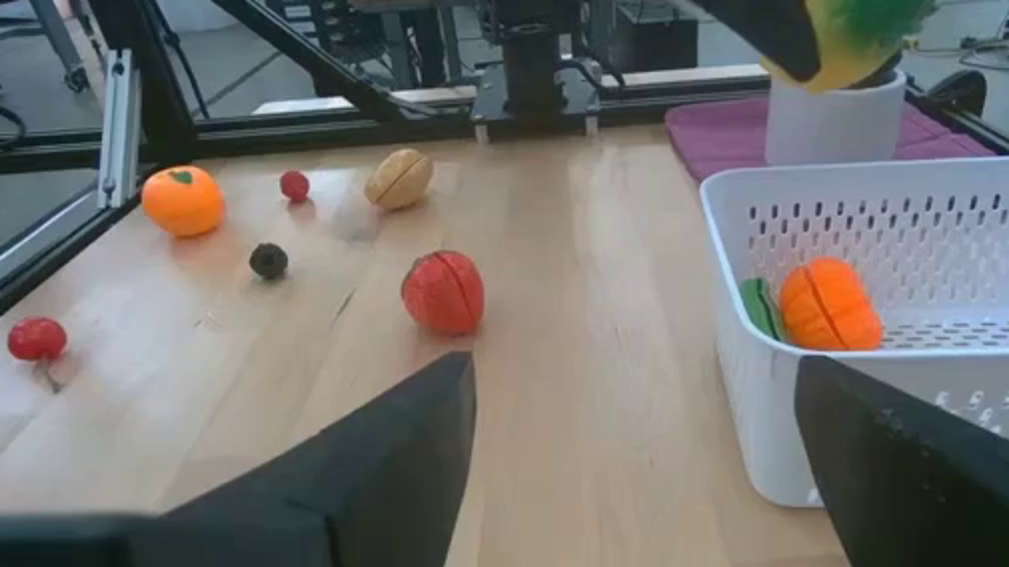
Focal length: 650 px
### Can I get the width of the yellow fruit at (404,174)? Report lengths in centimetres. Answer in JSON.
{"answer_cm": 3.9}

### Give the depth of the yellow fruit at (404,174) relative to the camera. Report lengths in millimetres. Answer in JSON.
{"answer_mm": 503}

